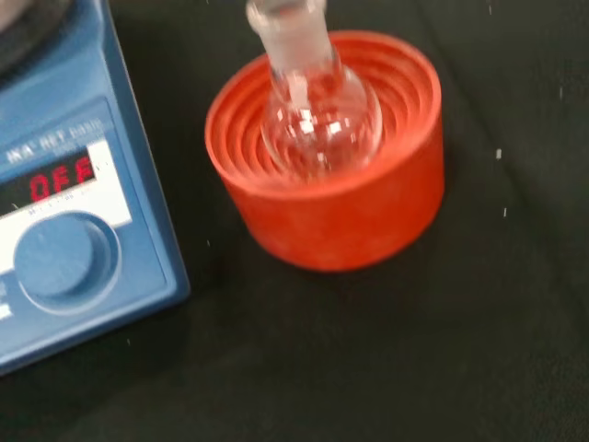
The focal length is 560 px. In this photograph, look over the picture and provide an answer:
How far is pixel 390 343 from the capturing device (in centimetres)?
21.0

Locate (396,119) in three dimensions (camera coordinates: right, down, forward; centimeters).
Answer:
(4.0, -4.1, 22.5)

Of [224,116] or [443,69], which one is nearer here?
[224,116]

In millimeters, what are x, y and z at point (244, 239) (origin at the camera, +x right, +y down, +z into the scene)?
(-24, 8, 252)

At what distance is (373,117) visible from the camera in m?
0.22

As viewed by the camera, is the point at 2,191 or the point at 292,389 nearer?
the point at 292,389

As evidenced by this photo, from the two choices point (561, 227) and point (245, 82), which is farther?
point (245, 82)

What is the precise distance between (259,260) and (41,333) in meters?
0.09

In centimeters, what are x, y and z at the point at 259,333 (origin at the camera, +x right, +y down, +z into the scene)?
(-1.5, 4.5, 22.4)

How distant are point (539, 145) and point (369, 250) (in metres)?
0.09

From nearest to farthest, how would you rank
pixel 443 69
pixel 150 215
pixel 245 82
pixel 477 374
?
pixel 477 374, pixel 150 215, pixel 245 82, pixel 443 69

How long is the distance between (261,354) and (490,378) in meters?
0.08

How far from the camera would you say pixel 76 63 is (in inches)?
10.06

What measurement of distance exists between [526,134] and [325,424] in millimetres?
154

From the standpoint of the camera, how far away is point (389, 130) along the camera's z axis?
8.92 inches

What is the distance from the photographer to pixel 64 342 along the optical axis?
0.22m

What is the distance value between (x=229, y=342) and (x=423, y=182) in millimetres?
99

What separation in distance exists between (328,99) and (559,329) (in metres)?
0.12

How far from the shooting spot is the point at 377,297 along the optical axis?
22.1 cm

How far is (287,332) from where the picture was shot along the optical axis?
221 mm

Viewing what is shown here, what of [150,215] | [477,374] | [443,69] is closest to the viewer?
[477,374]

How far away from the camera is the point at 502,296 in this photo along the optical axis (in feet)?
0.69

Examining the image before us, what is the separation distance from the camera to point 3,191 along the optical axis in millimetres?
235
